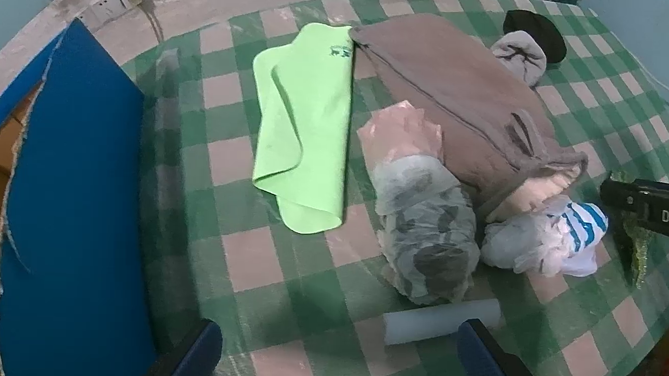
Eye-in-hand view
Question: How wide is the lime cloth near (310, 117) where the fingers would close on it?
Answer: 6.3 cm.

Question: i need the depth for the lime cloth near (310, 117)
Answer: 21.0 cm.

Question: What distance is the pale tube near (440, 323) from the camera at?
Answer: 15.8 cm.

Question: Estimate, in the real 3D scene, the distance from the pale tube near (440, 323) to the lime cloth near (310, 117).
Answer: 16.2 cm.

